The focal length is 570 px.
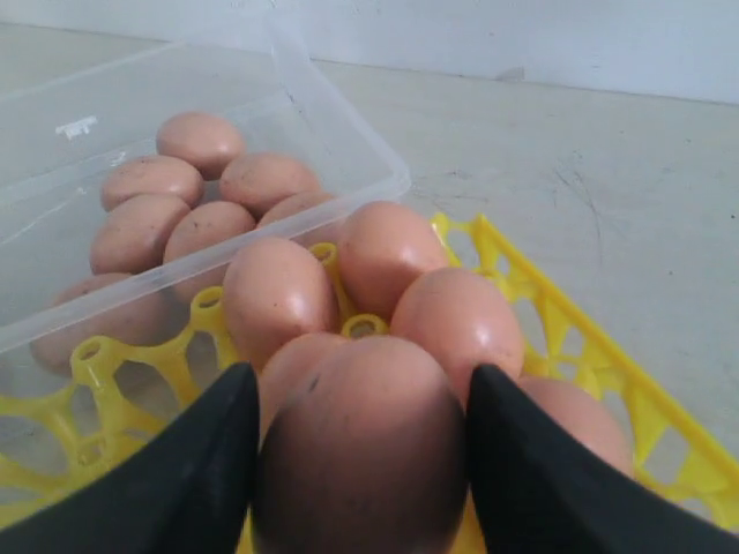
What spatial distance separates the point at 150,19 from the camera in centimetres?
60.9

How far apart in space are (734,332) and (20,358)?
29.3 cm

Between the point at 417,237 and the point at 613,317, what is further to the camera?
the point at 613,317

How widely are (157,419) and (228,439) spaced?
0.154 meters

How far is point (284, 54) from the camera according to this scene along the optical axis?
16.56 inches

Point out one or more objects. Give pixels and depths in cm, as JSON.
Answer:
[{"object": "brown egg", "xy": [364, 450], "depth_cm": 9.5}]

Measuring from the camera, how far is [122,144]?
17.09 inches

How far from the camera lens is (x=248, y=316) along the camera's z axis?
0.654ft

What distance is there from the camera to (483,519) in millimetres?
106

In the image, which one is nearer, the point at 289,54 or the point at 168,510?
the point at 168,510

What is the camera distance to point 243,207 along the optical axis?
0.298 meters

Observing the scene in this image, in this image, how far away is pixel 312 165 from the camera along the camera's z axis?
0.377 meters

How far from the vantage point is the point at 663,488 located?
0.168 m

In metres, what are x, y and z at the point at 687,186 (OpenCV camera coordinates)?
(0.169, -0.035, 0.303)

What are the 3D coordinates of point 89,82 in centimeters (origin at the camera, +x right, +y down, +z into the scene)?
(-19.3, -11.8, 39.8)

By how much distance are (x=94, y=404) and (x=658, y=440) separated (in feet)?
0.684

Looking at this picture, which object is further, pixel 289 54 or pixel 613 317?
pixel 289 54

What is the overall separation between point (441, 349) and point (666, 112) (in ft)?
0.904
